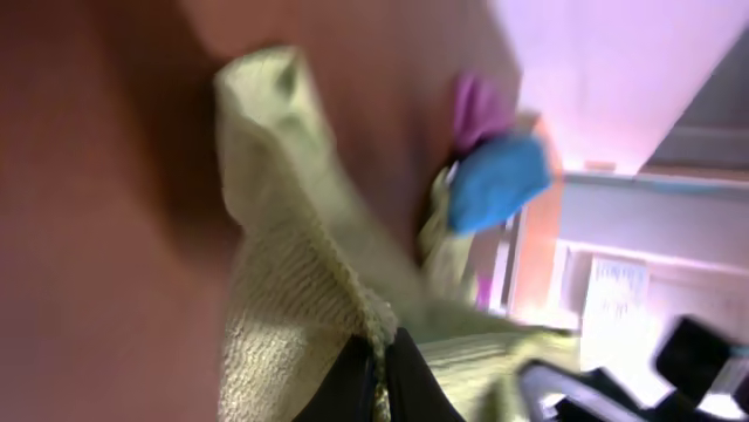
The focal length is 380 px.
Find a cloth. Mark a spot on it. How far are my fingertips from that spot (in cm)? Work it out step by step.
Where the fingertips would meet: pixel (373, 346), depth: about 9.5 cm
Cloth: pixel (503, 175), depth: about 50.7 cm
Ahead = object depth - fingertip depth = 50.7 - 9.5 = 41.2 cm
Right of the fingertips: about 16.9 cm
Down from the fingertips: about -8.2 cm
Total distance = sqrt(ahead^2 + right^2 + down^2) = sqrt(41.2^2 + 16.9^2 + (-8.2)^2) = 45.3 cm
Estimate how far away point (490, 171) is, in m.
0.510
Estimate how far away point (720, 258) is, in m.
2.831
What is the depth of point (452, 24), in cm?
49.7
